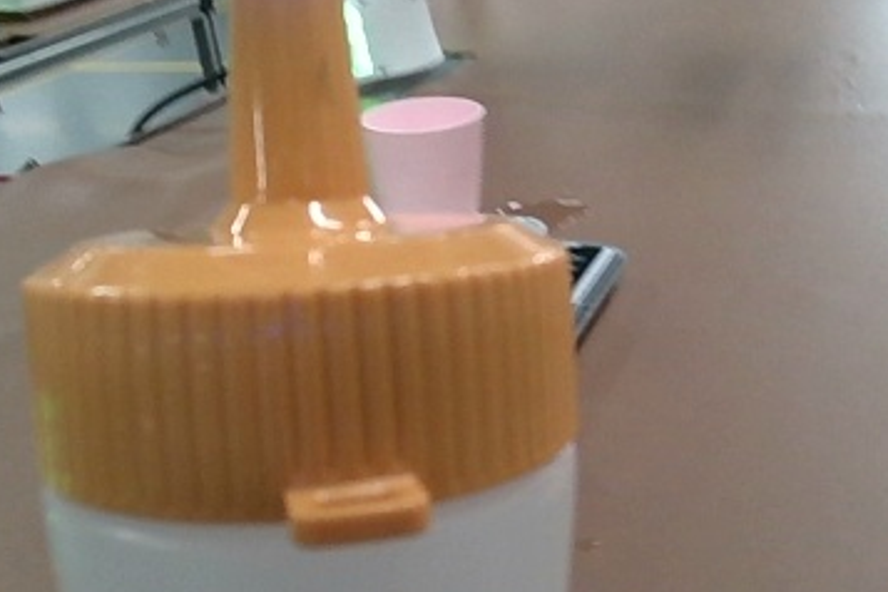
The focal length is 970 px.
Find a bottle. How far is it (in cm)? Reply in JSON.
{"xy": [307, 416], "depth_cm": 7.0}
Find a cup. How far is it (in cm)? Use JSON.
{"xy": [424, 143], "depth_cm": 56.0}
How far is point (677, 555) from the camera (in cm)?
41.1
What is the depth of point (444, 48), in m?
1.246
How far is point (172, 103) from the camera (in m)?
1.110
